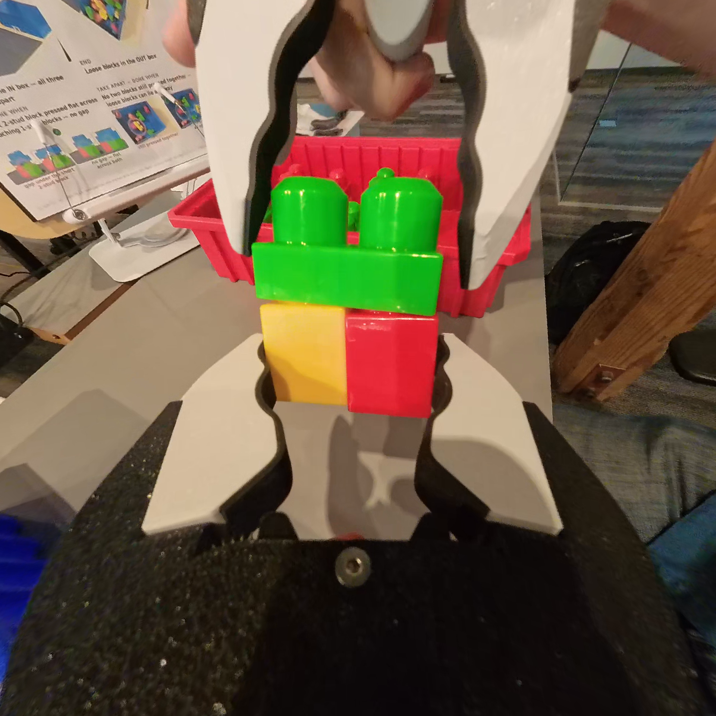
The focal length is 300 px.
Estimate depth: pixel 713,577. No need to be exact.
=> 0.30 meters
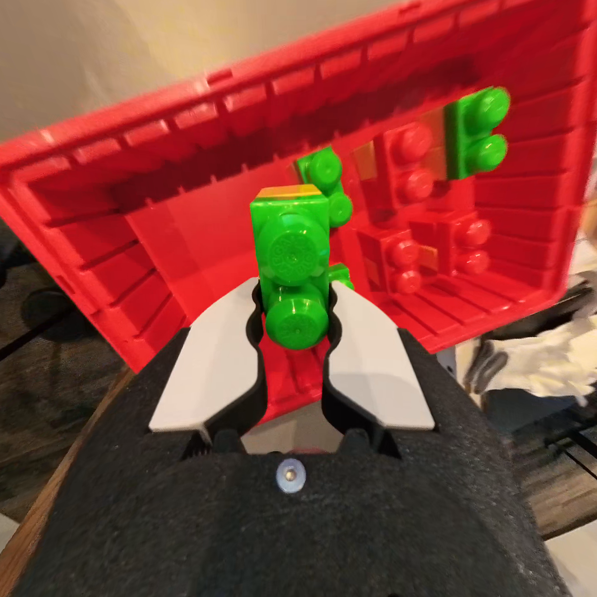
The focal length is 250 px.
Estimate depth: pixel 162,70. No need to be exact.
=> 0.21 meters
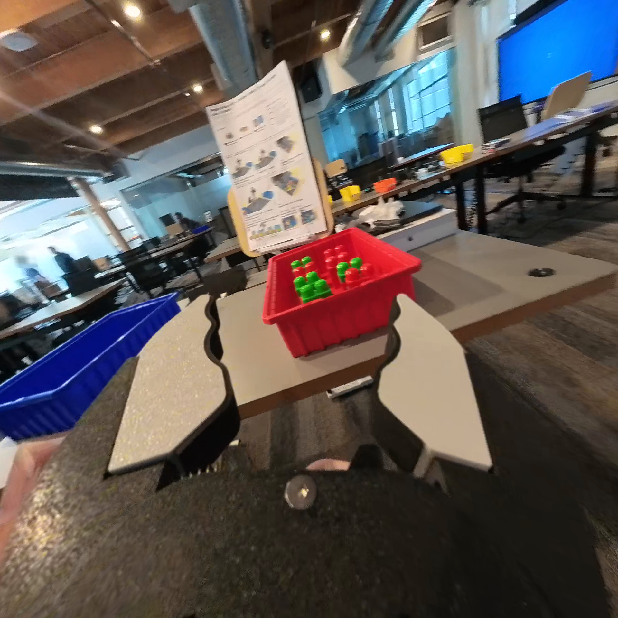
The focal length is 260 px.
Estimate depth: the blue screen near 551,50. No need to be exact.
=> 3.26 meters
